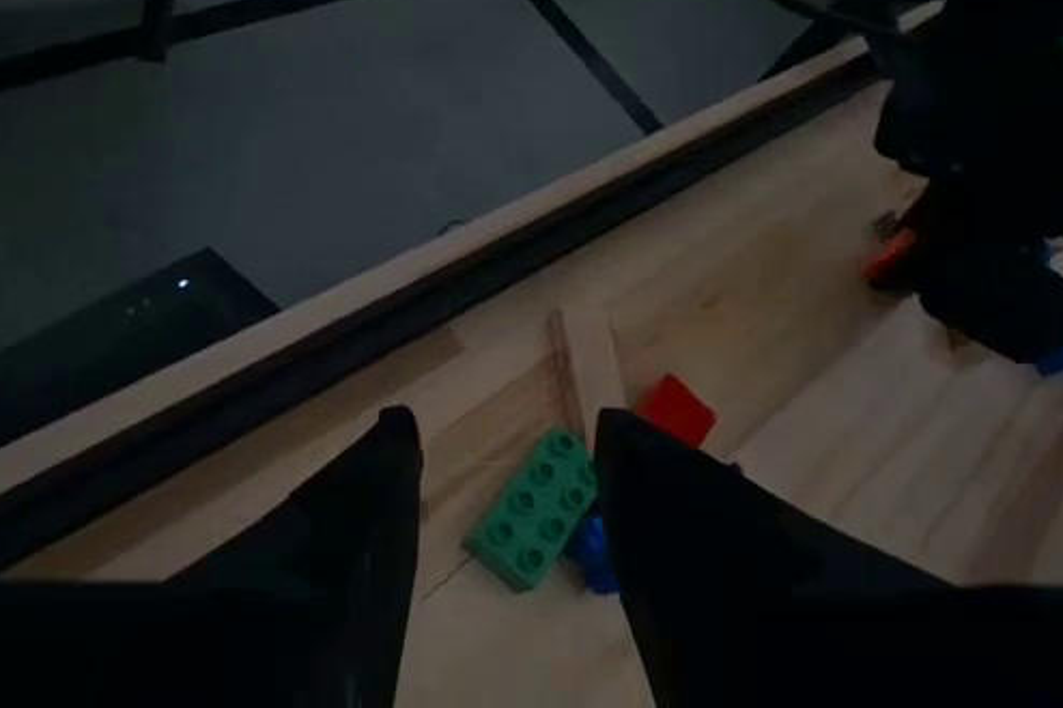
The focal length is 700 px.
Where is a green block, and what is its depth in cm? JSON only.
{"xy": [517, 543], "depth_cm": 27.5}
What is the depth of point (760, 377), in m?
0.373
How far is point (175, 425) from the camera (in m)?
0.264
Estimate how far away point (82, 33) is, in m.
1.381
